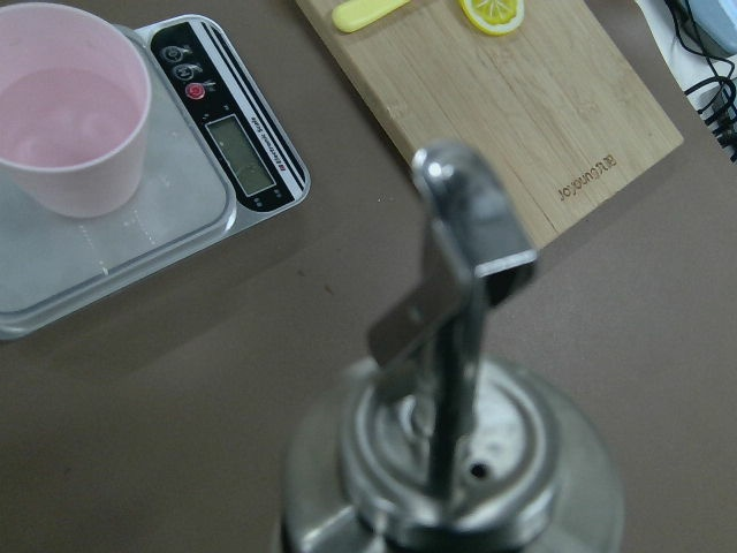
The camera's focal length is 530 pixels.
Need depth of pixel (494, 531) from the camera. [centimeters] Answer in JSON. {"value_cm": 14}
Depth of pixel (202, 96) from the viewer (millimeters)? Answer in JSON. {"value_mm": 339}
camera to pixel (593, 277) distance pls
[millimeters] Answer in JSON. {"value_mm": 422}
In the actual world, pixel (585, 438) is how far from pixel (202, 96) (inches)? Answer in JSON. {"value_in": 12}
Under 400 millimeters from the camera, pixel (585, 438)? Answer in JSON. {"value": true}
